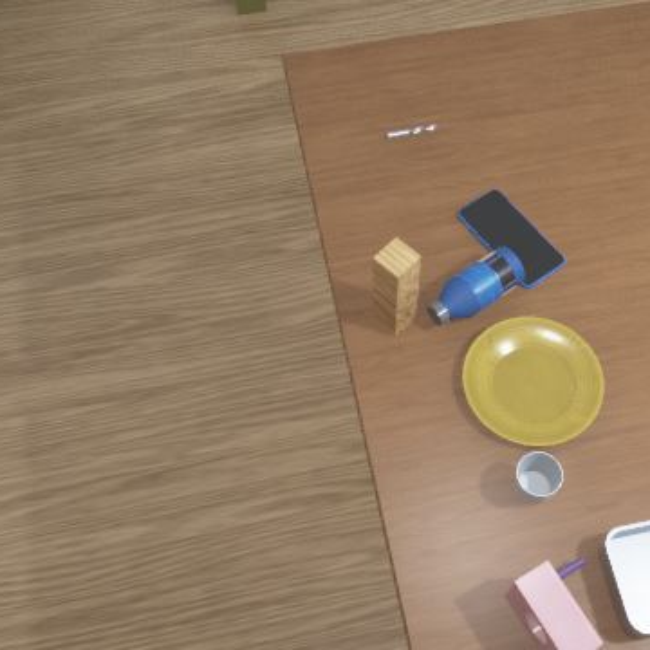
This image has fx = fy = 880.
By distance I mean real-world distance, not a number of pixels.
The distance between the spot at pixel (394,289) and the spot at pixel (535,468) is 26.4 centimeters.
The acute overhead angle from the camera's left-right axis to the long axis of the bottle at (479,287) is 35°.
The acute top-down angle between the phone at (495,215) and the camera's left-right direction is 55°.
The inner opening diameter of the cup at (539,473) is 4.9 centimeters.
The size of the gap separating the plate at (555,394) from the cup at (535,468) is 2.4 centimeters.
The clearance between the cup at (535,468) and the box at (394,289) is 22.7 centimeters.
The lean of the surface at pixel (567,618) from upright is 90°.
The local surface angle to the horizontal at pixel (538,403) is 0°.
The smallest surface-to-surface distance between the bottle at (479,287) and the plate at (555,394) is 2.3 centimeters.
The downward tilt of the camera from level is 62°.
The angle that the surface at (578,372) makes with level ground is 20°.
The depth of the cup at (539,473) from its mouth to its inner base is 4.8 centimeters.
